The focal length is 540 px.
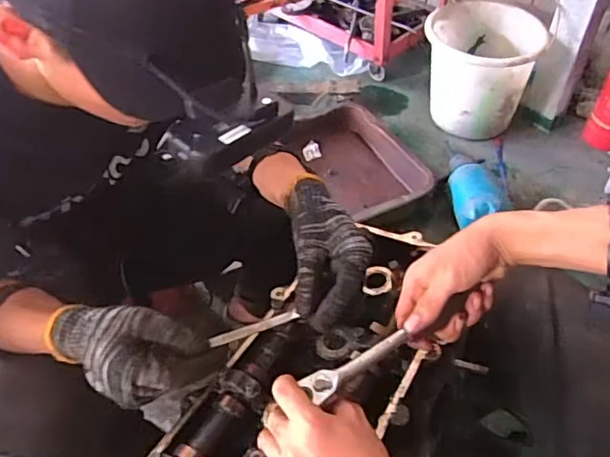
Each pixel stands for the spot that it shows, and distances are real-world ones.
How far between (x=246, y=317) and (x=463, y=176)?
0.62 m

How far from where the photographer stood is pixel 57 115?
0.59 m

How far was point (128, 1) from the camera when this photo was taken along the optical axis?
36.6cm

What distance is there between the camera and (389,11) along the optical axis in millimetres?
1636

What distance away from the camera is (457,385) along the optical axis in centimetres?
54.5

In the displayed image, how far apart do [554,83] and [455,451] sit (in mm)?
1179

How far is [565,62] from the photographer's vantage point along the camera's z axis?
143.0 cm

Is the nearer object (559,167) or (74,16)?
(74,16)

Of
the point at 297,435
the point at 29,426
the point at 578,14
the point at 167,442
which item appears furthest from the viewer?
the point at 578,14

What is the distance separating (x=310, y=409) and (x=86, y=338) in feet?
0.72

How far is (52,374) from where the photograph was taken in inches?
23.68

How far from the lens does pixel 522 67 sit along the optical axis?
4.495 ft

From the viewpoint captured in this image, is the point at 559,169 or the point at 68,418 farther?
the point at 559,169

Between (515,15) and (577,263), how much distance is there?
1.38m

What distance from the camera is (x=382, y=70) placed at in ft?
5.86

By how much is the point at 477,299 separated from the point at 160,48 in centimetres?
32.5

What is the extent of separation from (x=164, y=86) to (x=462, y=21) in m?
1.39

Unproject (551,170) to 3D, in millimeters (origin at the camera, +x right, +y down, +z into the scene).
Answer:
(722, -169, 1493)

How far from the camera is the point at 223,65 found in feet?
1.38

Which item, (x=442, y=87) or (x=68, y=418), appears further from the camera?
(x=442, y=87)

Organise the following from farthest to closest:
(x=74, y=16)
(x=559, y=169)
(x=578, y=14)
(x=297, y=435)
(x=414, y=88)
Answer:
(x=414, y=88) → (x=559, y=169) → (x=578, y=14) → (x=297, y=435) → (x=74, y=16)

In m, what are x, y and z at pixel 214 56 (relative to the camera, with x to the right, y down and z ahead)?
(-0.070, -0.134, 0.414)

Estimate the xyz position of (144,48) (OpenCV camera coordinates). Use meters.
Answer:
(-0.114, -0.129, 0.385)
